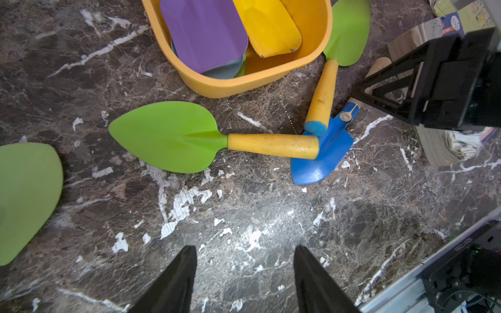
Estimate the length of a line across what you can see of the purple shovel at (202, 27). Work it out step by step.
Physical span: about 6.9 cm
Edges: (172, 39), (238, 14)
Apparent span = sqrt((238 - 172)^2 + (39 - 14)^2) = 71 px
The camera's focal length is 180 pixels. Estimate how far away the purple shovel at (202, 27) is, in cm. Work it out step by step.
Distance = focal length * physical span / apparent span = 180 * 6.9 / 71 = 17.5 cm
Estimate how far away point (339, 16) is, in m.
0.24
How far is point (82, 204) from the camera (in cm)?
17.1
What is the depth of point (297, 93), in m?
0.23
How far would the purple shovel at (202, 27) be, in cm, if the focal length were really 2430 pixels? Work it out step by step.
Distance = focal length * physical span / apparent span = 2430 * 6.9 / 71 = 236.2 cm
